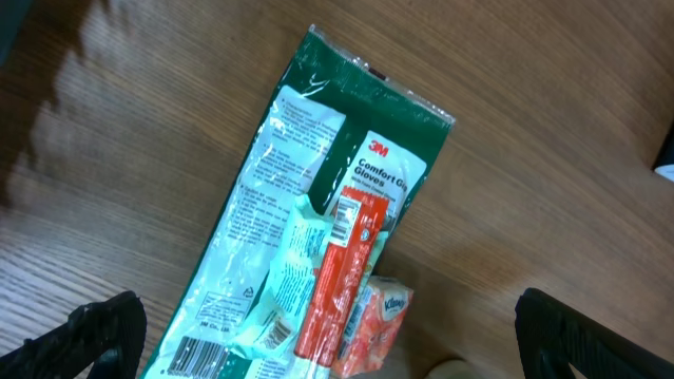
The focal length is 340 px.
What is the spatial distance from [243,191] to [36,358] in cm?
18.3

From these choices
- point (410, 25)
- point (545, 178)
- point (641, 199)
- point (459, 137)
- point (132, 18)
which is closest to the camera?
point (132, 18)

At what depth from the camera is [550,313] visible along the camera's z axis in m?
0.074

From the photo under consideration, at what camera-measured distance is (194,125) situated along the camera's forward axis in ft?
0.801

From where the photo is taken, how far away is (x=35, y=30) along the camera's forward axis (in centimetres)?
21.4

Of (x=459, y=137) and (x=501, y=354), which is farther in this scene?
(x=501, y=354)

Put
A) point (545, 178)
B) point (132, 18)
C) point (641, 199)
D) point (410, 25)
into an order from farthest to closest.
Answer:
1. point (641, 199)
2. point (545, 178)
3. point (410, 25)
4. point (132, 18)

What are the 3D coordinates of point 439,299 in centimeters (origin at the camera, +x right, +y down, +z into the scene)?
(9.5, 10.1, 31.5)

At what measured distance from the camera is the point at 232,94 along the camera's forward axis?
0.813 feet

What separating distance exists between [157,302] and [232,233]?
80 millimetres

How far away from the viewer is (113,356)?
0.074 metres

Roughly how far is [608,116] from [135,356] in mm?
425

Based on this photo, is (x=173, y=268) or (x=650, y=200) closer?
(x=173, y=268)

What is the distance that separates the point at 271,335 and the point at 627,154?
39.0cm

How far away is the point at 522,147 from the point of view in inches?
12.46

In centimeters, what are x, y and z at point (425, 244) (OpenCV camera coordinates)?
(7.9, 4.9, 30.3)

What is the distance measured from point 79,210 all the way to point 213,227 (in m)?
0.090

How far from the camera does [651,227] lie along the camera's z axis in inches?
14.66

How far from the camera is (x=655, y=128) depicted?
355mm

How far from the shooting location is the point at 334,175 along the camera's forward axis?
10.16 inches

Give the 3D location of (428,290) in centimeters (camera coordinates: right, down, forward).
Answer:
(8.4, 9.2, 31.1)

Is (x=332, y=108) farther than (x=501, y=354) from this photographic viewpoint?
No

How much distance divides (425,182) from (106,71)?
0.251 m
